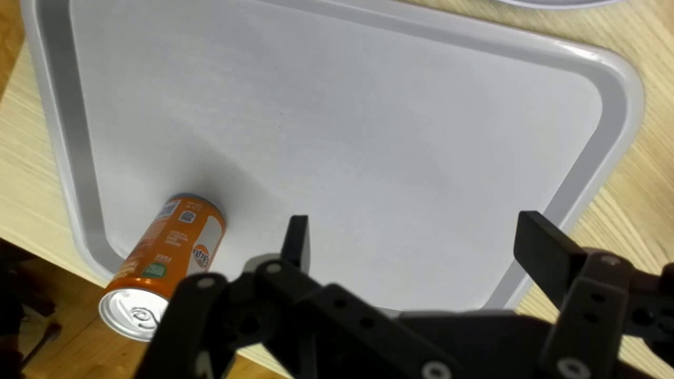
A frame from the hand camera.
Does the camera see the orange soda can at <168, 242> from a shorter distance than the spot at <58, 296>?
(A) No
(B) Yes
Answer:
B
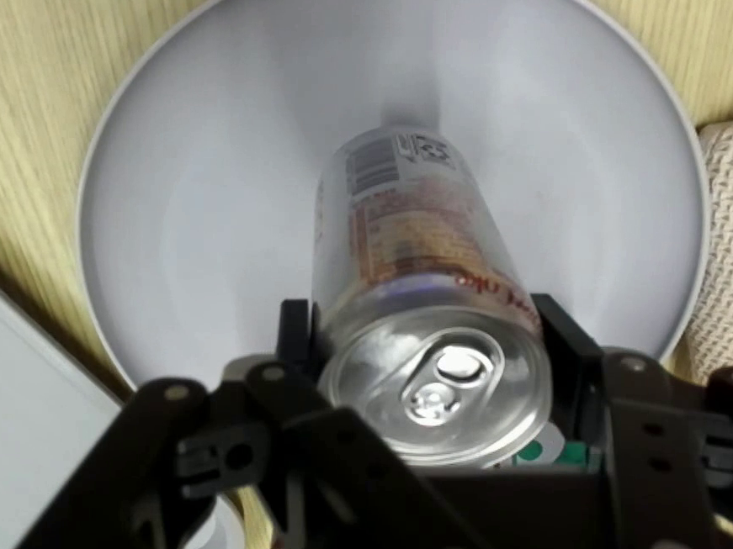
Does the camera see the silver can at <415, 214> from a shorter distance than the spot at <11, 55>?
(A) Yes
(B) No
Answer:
A
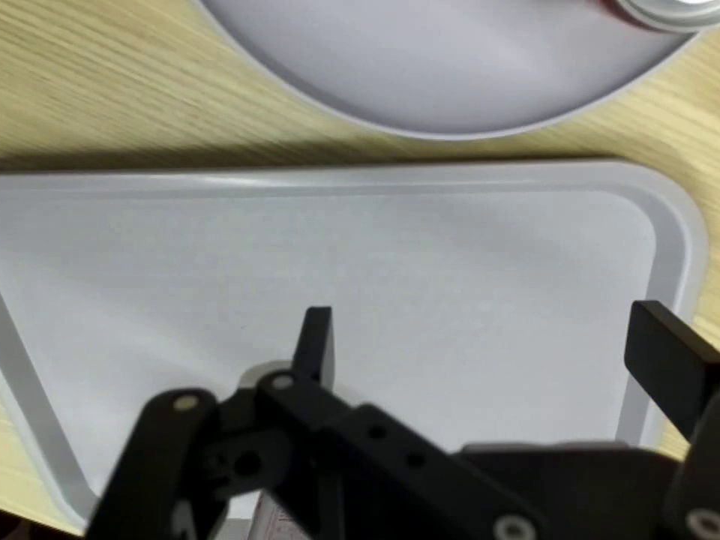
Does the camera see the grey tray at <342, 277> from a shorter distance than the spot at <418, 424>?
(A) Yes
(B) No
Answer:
A
